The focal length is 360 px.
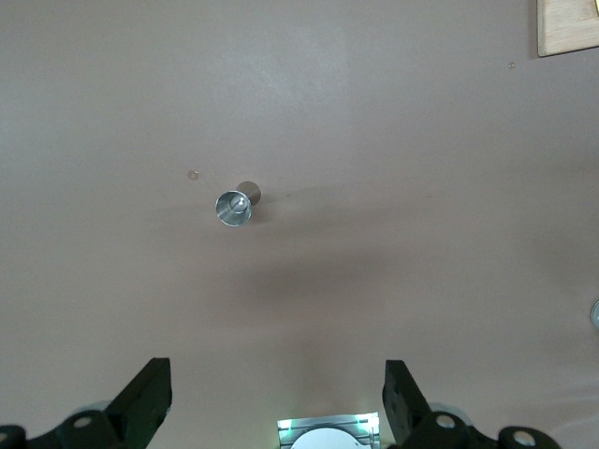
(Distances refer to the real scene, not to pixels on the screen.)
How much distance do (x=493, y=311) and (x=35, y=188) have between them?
805 mm

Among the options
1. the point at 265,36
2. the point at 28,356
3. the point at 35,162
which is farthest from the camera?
the point at 28,356

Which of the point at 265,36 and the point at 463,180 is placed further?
the point at 463,180

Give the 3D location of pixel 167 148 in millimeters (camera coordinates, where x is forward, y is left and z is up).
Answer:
(569, 214, 127)

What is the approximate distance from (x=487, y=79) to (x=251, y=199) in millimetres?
400

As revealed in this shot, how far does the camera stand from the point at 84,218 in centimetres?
59.9

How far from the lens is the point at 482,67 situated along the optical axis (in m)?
0.53

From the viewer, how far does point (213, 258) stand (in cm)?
61.6

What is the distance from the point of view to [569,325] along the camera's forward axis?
640 mm

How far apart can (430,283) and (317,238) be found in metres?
0.21

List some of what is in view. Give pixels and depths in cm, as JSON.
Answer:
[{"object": "metal jigger", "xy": [234, 206], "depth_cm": 48.6}, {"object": "wooden cutting board", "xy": [569, 27], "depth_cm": 50.1}]

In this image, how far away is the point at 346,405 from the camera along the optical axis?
27.18 inches

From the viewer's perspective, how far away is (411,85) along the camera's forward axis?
1.774 feet

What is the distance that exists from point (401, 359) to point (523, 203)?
1.122ft

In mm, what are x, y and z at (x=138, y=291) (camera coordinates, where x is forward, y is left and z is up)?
(633, 288, -110)

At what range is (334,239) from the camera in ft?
1.99

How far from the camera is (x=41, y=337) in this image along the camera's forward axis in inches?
25.90

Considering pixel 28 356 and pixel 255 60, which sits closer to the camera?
pixel 255 60
